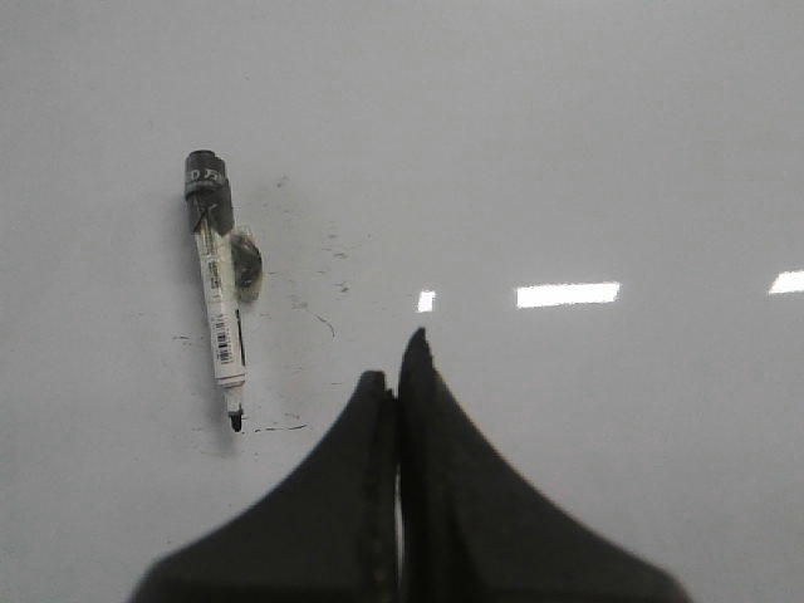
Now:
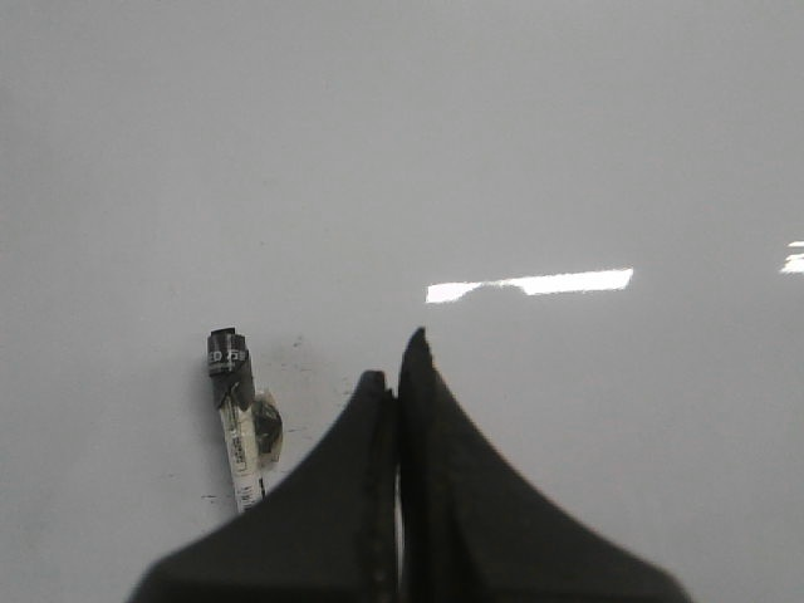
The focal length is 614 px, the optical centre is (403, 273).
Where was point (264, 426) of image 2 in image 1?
[243, 260]
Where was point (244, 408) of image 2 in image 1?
[222, 233]
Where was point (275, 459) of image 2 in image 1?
[254, 296]
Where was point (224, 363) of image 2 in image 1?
[201, 181]
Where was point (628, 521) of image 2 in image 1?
[624, 376]
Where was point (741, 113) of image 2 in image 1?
out of view
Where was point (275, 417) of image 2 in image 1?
[255, 254]
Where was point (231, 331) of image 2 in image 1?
[211, 153]
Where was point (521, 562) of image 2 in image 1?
on the gripper
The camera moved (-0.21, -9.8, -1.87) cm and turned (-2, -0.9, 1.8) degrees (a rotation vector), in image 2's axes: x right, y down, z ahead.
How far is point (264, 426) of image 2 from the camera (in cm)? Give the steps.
Same point in image 1: (243, 260)
Lens distortion: small
Without the rotation = (243, 260) rotated by (2, 0.9, -1.8) degrees = (252, 244)
Disparity in y = 244 - 426 = -182 px
Pixels from centre = 244 - 273 = -29 px
Depth = (focal length * move down - pixels from centre * move ahead) / disparity = (614 * (-9.8) - (-29) * (-1.87)) / (-182) = (-6017.2 - 54.23) / (-182) = -6071.43 / (-182) = 33.4 cm
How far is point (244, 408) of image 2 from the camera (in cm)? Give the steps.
Same point in image 1: (222, 233)
Lens distortion: small
Without the rotation = (222, 233) rotated by (2, 0.9, -1.8) degrees = (230, 217)
Disparity in y = 217 - 408 = -191 px
Pixels from centre = 217 - 273 = -56 px
Depth = (focal length * move down - pixels from centre * move ahead) / disparity = (614 * (-9.8) - (-56) * (-1.87)) / (-191) = (-6017.2 - 104.72) / (-191) = -6121.92 / (-191) = 32.1 cm
